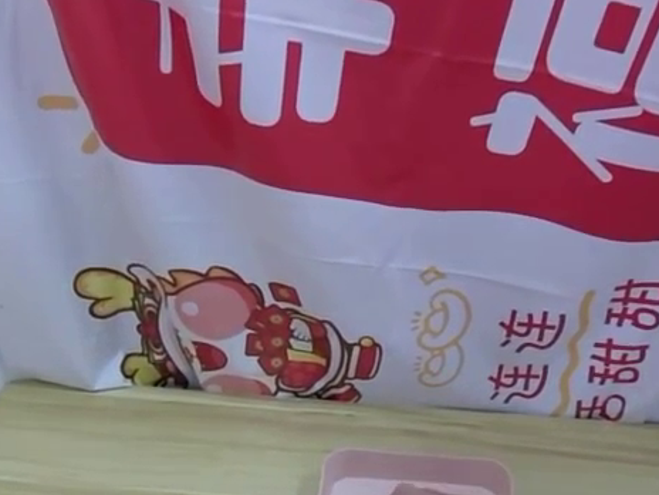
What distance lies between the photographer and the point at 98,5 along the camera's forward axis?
1.923ft

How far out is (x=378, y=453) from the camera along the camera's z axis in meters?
0.701

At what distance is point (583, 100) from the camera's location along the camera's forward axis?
57.2 centimetres

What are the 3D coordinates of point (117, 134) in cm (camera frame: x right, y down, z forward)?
(-18.2, -10.7, 65.0)

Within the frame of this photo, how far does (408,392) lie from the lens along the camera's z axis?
771 millimetres

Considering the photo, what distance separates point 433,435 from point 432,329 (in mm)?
138

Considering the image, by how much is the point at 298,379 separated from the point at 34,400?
0.297 meters

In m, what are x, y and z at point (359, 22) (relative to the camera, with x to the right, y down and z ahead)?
(0.026, -0.188, 0.556)

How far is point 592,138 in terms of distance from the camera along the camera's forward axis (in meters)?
0.583

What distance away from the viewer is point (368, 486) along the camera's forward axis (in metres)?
0.661

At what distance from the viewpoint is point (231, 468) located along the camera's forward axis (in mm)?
702

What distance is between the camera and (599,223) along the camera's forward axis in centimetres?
63.5

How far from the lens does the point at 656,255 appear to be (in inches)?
25.38

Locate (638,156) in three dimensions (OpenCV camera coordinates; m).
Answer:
(0.270, -0.088, 0.585)
